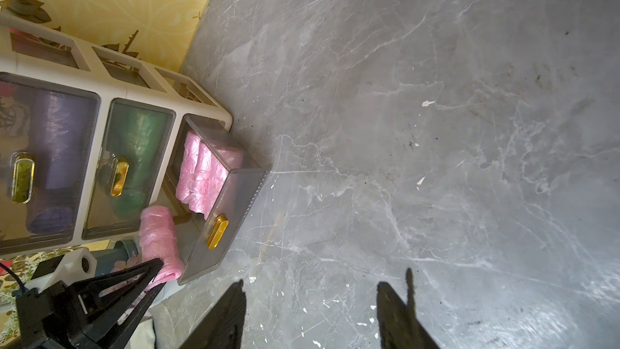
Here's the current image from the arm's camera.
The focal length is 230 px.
Question: Suppose the gold handle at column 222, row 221 stays put and the gripper edges right from the camera's view. Does the gap between them shrink?
(1) yes
(2) no
Answer: 2

Question: If I flick the pink roll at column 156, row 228 sideways toward whichever left-or-right border of the image is farthest, does it go right or left?
(1) right
(2) left
Answer: 1

Question: Poking the pink roll so it moves toward the image's vertical centre line: left or right side?
(1) right
(2) left
Answer: 2

